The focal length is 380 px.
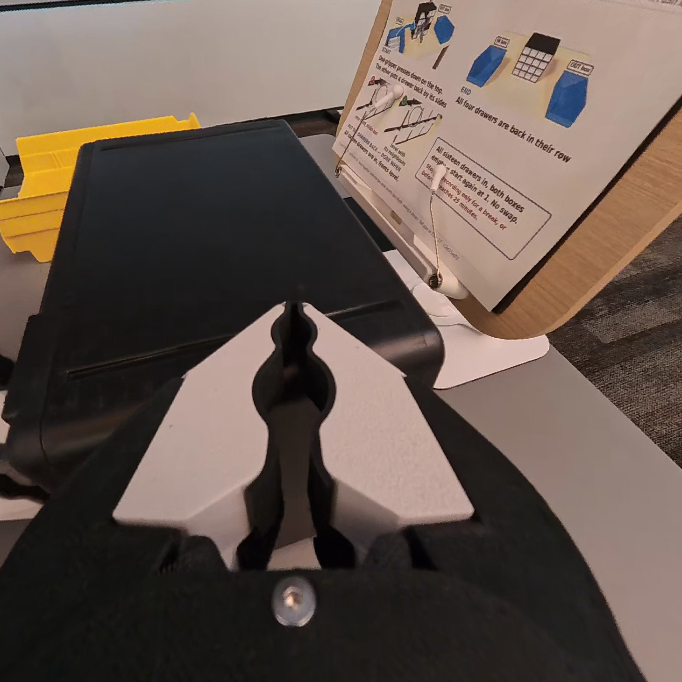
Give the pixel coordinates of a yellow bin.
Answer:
[40,191]

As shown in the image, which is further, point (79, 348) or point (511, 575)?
point (79, 348)

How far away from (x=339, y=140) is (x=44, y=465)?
1.358ft

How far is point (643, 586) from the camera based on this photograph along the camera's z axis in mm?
297

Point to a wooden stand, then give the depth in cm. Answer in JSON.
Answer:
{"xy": [620, 265], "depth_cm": 21.9}

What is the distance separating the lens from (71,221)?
0.193 metres

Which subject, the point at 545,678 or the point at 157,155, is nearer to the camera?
the point at 545,678

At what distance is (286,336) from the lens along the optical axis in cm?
12.4

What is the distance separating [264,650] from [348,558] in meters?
0.269

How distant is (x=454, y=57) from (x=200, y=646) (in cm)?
37.1

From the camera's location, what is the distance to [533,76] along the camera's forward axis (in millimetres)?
247

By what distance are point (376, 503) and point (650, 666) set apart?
32.8 cm

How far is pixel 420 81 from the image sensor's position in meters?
0.327

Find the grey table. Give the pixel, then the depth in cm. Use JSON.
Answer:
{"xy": [579, 522], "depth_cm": 32.3}

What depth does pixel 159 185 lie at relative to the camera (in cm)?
22.1

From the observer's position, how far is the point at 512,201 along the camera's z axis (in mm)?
260

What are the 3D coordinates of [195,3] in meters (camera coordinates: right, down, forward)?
(-0.883, -2.012, 2.141)

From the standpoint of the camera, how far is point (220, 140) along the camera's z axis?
0.269 meters

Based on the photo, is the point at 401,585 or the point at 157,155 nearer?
the point at 401,585

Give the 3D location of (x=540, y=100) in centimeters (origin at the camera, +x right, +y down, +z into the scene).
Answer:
(11.8, -14.6, 24.4)
